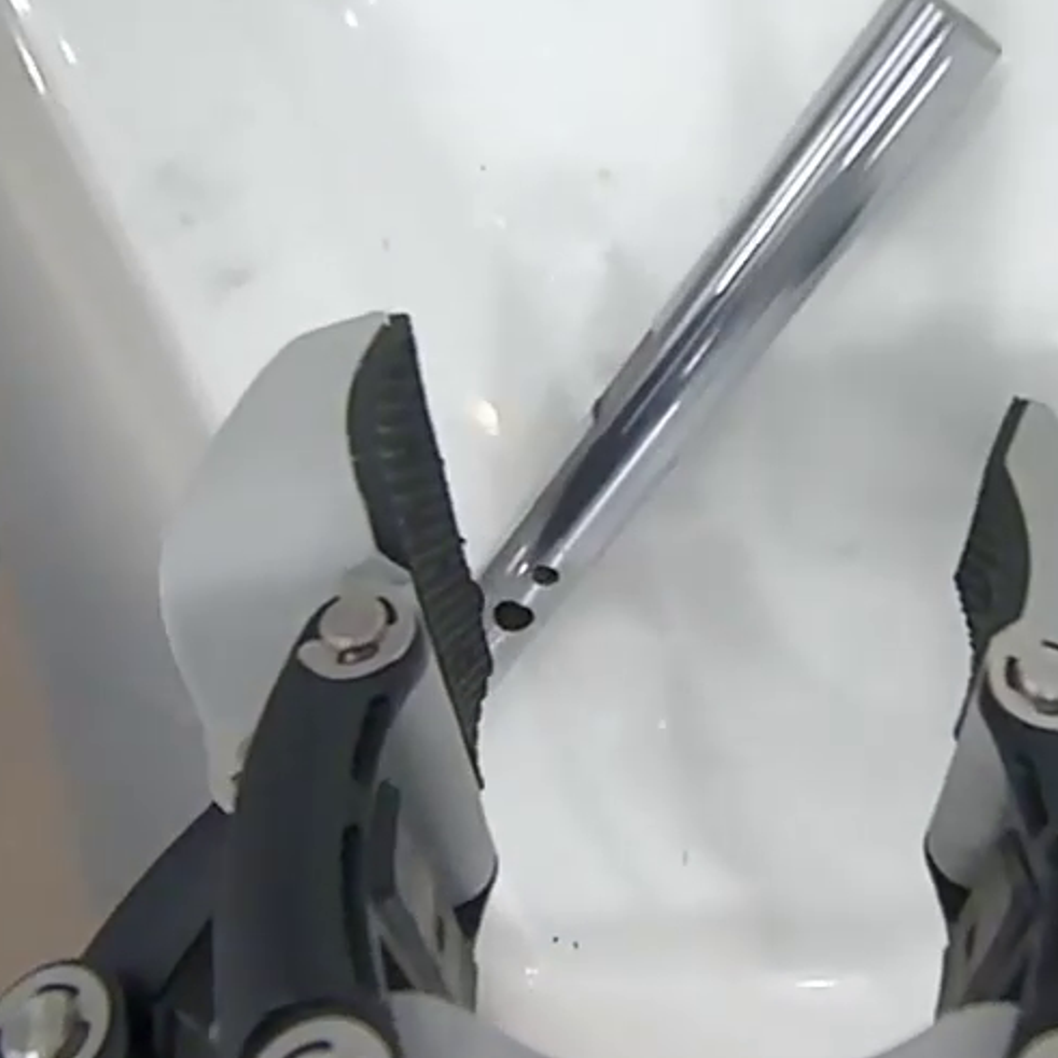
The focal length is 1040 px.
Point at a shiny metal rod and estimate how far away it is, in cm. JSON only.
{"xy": [789, 229], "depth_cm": 12.7}
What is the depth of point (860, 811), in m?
0.159
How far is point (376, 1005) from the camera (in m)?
0.066
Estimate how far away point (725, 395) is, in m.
0.139
